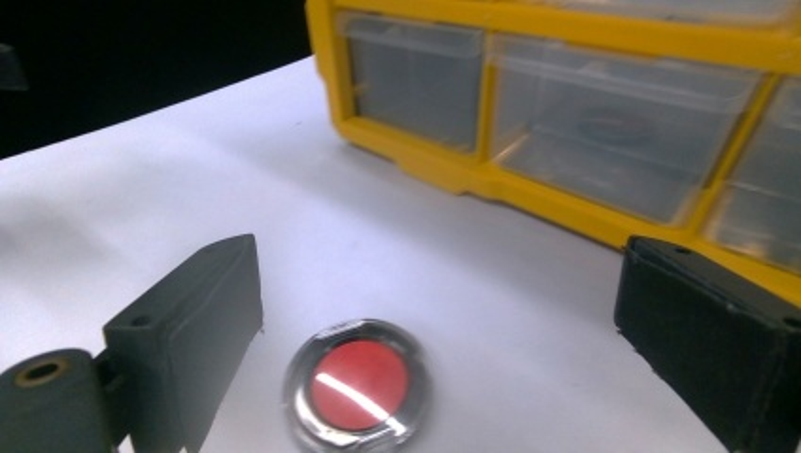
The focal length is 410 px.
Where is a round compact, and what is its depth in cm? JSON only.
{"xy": [357, 376], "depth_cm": 17.3}
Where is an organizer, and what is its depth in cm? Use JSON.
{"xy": [607, 117], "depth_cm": 20.7}
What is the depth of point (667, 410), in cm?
16.3
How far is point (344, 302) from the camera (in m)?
0.21
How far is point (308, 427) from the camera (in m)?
0.16
